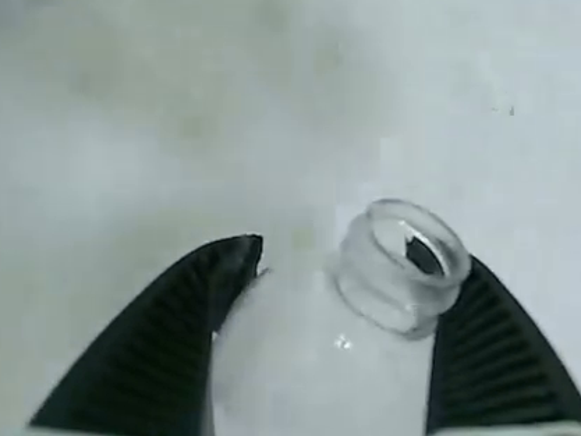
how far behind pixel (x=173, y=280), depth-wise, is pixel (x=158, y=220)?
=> 4.5 cm
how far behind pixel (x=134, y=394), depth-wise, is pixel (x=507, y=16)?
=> 4.7 cm
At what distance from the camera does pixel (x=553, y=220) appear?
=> 15.8 cm
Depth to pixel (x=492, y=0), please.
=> 13.8 cm
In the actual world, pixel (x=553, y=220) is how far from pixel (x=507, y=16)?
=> 5.4 cm
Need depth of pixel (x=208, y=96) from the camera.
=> 14.8 cm
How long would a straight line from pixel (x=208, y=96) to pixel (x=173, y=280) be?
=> 5.1 cm
